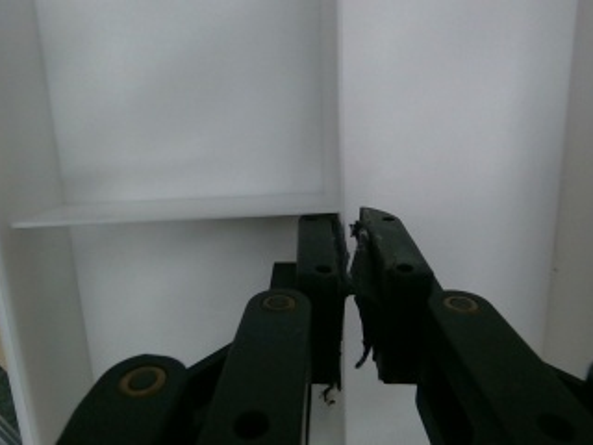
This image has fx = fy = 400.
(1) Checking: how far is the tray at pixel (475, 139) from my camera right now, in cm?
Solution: Estimated at 11.8cm.
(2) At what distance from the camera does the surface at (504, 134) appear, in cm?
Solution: Depth: 11.8cm.
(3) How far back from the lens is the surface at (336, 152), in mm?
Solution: Roughly 113mm from the viewpoint.
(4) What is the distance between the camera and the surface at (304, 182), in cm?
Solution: Depth: 12.0cm.
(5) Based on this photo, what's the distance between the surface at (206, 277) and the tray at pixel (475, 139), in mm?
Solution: Close to 91mm.
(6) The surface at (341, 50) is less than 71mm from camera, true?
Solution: no
